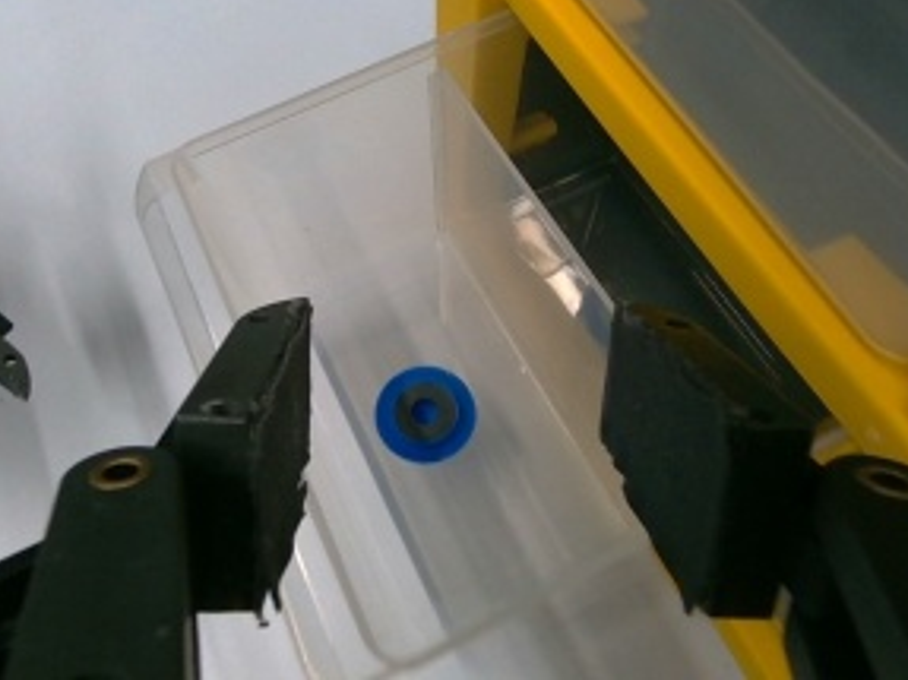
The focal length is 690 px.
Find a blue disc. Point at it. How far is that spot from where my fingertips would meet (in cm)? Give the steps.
Where the fingertips would meet: at (445, 340), depth ≈ 11.2 cm
Blue disc: at (428, 406), depth ≈ 20.1 cm
Ahead = object depth - fingertip depth = 20.1 - 11.2 = 8.9 cm
Right of the fingertips ≈ 0.2 cm
Down from the fingertips ≈ 2.5 cm
Distance = √(ahead² + right² + down²) = √(8.9² + 0.2² + 2.5²) = 9.2 cm
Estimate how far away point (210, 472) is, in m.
0.07
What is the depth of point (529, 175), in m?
0.24
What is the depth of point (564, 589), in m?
0.20
